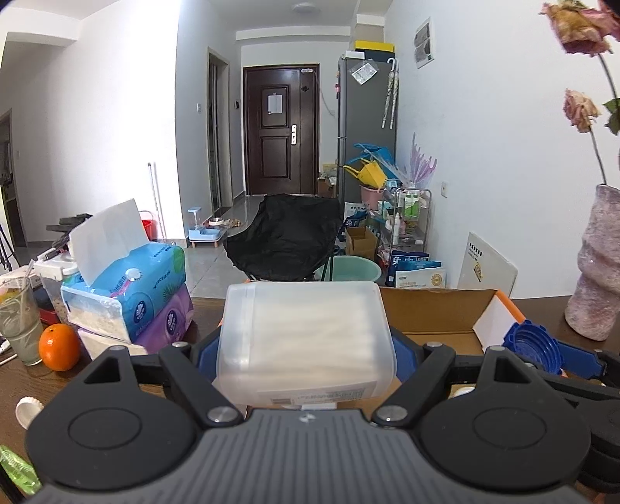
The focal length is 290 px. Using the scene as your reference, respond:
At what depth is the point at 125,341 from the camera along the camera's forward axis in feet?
0.787

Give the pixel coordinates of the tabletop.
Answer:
(23, 380)

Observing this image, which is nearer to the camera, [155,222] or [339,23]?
[155,222]

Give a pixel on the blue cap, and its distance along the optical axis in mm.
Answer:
[532, 346], 156 mm

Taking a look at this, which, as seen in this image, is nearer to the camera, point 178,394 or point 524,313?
point 178,394

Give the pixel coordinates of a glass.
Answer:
[18, 322]

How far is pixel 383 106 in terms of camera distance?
2462 mm

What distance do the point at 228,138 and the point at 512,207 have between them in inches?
139.67

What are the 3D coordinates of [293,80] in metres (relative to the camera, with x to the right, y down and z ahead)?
(-0.230, -2.717, 3.844)

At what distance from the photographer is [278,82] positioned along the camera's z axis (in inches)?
151.97

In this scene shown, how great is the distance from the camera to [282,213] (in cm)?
159.1

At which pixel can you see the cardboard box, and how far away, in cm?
(434,310), 34.2 cm

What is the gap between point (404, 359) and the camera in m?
0.115

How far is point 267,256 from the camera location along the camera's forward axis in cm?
147.5

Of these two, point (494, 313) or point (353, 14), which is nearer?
point (494, 313)

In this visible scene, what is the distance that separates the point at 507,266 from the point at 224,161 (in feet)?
11.579

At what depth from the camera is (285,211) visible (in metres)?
1.586

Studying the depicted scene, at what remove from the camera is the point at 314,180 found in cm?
446.3

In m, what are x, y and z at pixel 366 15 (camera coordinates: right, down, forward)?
(0.689, -2.895, 2.495)

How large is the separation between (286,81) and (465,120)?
11.451 feet

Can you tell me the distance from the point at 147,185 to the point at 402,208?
220.1 cm
